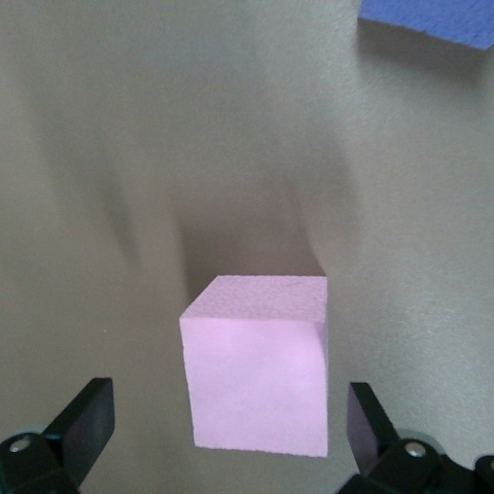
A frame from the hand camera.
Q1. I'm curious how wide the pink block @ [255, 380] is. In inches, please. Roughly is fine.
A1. 2in

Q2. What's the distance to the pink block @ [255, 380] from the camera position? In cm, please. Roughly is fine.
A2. 16cm

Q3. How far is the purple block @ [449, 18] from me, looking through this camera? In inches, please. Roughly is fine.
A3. 6in

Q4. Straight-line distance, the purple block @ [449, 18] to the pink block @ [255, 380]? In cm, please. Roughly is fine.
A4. 16cm

